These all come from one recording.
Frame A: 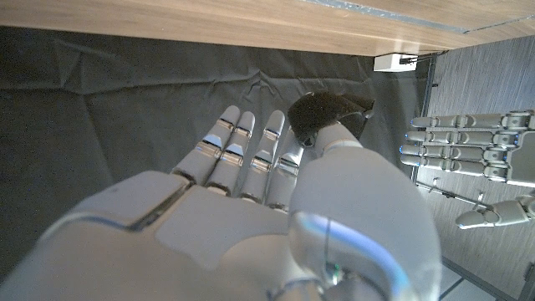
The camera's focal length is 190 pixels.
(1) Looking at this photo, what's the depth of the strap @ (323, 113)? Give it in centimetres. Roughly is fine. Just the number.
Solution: 10
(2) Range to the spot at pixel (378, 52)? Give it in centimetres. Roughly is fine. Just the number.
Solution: 62
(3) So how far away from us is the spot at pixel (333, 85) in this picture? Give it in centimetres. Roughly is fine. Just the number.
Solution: 63
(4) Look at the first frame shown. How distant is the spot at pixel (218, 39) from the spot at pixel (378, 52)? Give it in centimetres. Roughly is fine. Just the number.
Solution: 53
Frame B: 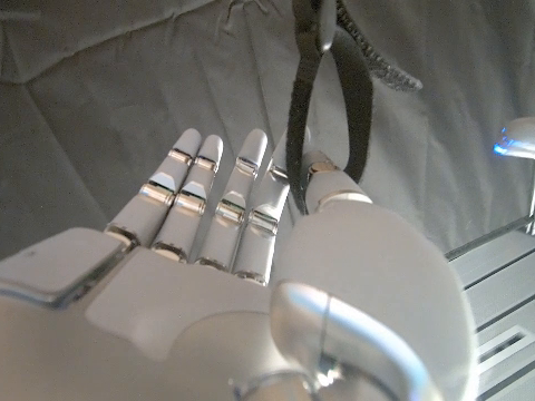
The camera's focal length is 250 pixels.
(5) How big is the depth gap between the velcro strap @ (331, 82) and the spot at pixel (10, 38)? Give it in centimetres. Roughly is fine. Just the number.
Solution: 21
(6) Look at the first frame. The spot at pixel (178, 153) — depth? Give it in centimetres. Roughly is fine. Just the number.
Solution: 49
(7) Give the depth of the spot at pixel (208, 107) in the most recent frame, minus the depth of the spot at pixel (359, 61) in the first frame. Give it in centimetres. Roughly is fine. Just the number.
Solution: -18
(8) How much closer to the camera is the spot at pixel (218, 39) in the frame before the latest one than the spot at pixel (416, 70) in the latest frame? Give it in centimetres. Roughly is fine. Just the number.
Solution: 19
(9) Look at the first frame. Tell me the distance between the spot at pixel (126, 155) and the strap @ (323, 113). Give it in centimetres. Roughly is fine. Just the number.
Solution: 51
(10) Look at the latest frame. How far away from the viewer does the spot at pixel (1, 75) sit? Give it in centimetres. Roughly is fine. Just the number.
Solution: 36
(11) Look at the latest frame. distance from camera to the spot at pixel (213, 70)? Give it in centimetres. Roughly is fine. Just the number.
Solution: 46
